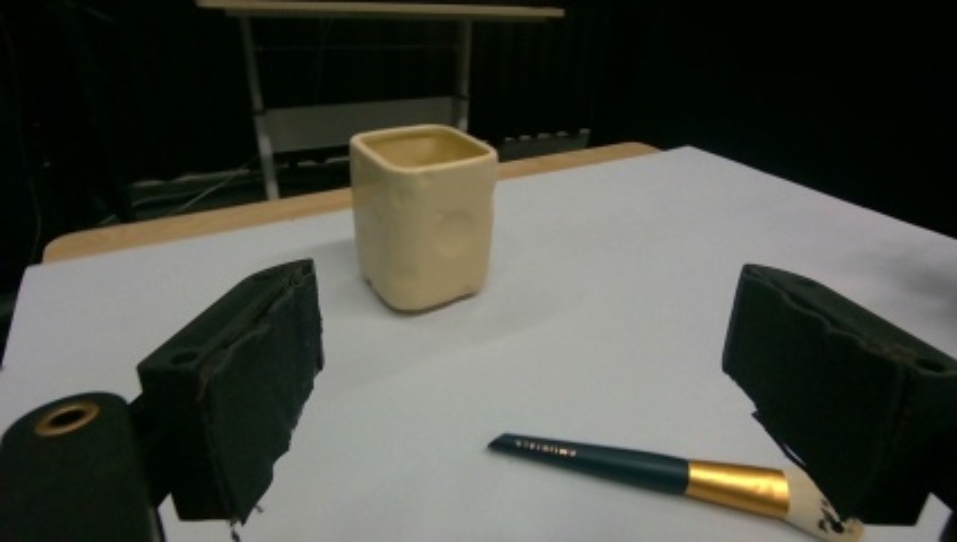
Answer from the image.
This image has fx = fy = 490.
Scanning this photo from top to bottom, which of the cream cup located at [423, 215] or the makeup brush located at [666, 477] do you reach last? The makeup brush.
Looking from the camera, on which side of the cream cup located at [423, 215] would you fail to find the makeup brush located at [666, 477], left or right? Left.
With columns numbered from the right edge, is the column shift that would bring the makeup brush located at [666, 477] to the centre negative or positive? Positive.
